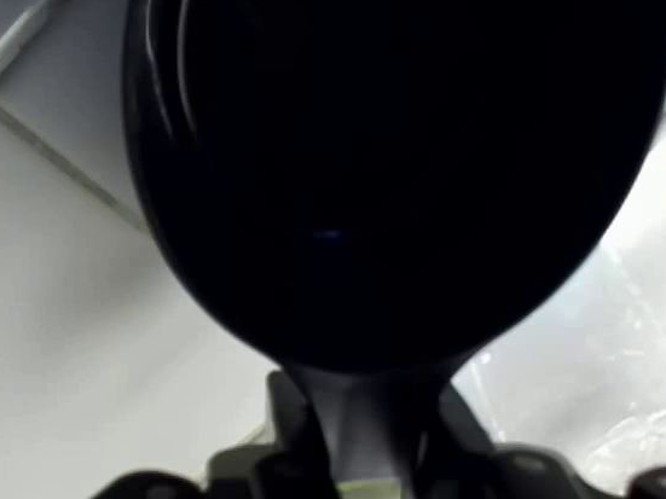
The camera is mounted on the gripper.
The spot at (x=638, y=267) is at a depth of nine inches.
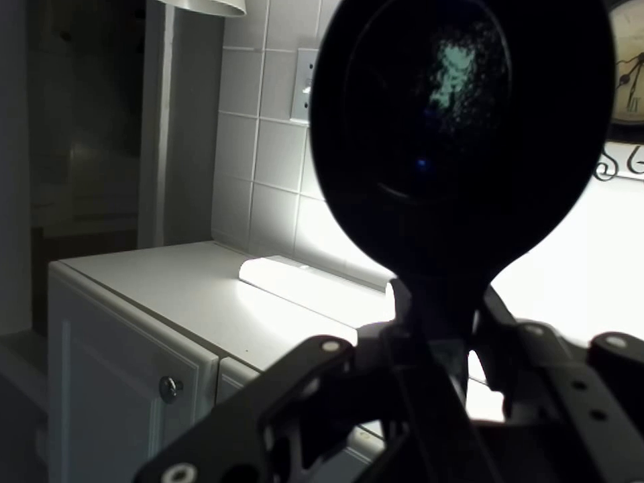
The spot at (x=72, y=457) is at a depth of thirty-one inches.
